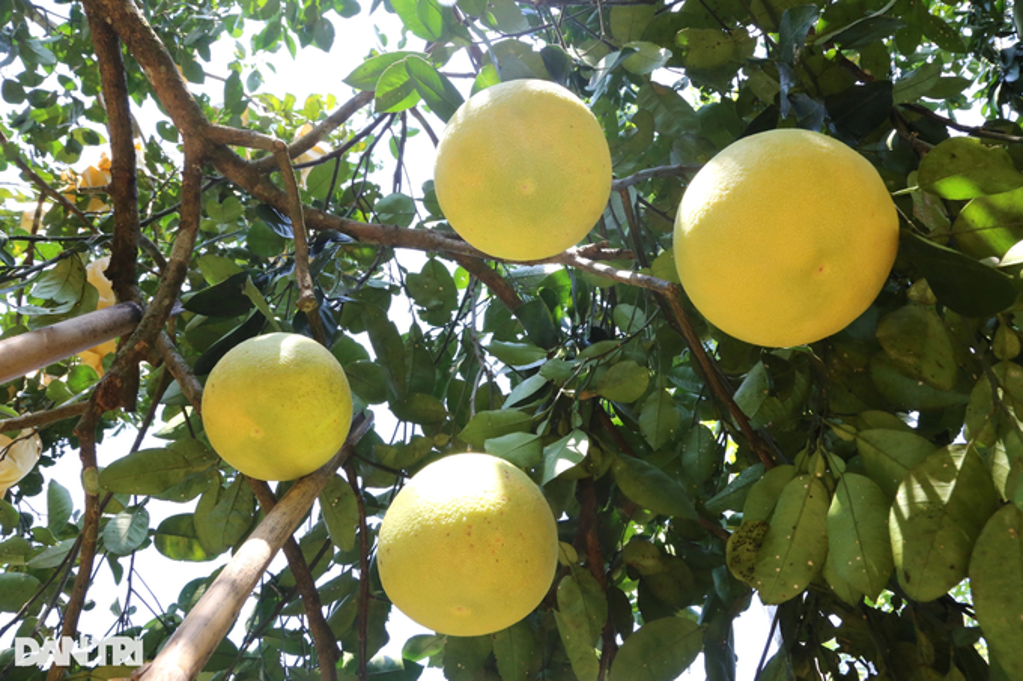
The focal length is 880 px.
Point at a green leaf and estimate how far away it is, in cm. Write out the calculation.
Position in the image: (939, 520)
Endpoints: (913, 599), (965, 445)
Span in the image = sqrt((965 - 913)**2 + (599 - 445)**2) = 163 px
Actual span ~ 10.7 cm
Depth = focal length * actual span / span in the image = 880 * 10.7 / 163 = 57.8 cm
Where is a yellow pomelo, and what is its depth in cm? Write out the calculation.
Position in the image: (786, 238)
Endpoints: (685, 287), (885, 188)
Span in the image = sqrt((885 - 685)**2 + (287 - 188)**2) = 223 px
Actual span ~ 16.3 cm
Depth = focal length * actual span / span in the image = 880 * 16.3 / 223 = 64.3 cm
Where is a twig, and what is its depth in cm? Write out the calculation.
Position in the image: (300, 247)
Endpoints: (282, 142), (318, 342)
Span in the image = sqrt((318 - 282)**2 + (342 - 142)**2) = 203 px
Actual span ~ 18.2 cm
Depth = focal length * actual span / span in the image = 880 * 18.2 / 203 = 78.9 cm
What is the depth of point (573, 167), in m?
0.72
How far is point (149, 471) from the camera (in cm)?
84.4
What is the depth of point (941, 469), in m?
0.60
